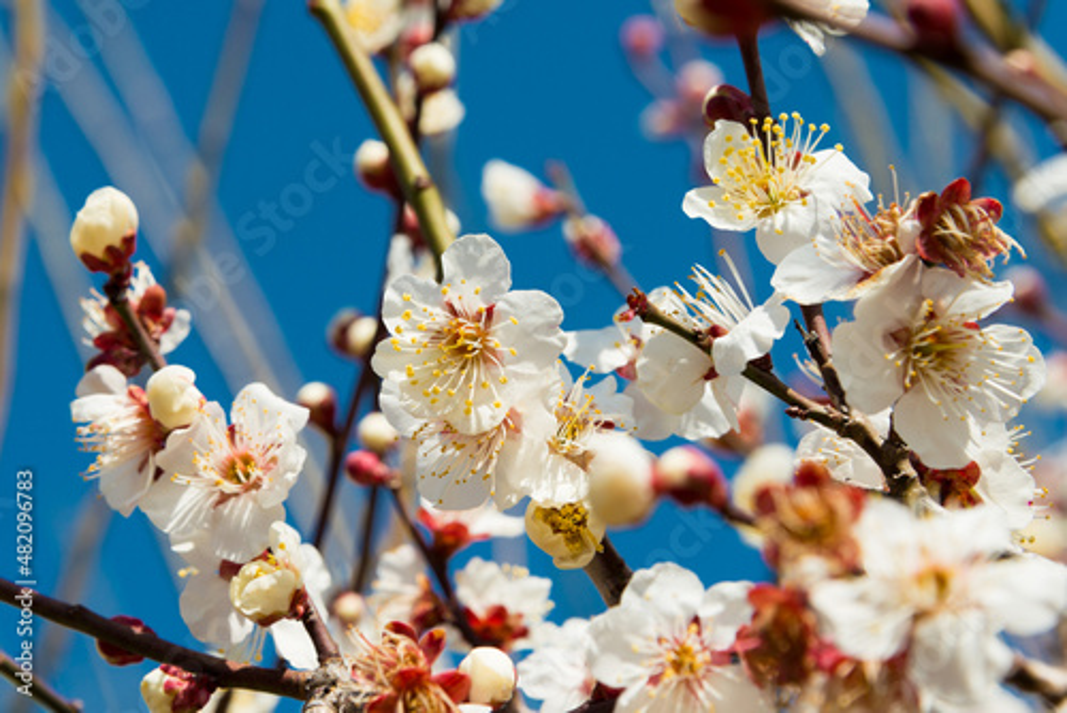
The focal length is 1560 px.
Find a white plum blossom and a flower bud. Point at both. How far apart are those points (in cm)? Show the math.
White plum blossom: at (935, 359), depth: about 19.9 cm
Flower bud: at (622, 481), depth: about 16.5 cm
Offset across the image: about 4.4 cm
Depth offset = 19.9 - 16.5 = 3.4 cm
Total distance = sqrt(offset across the image^2 + depth offset^2) = sqrt(4.4^2 + 3.4^2) = 5.6 cm
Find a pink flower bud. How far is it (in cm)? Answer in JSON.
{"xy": [690, 477], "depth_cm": 19.5}
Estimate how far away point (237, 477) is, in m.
0.216
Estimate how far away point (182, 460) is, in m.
0.213
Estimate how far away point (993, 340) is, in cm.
19.9
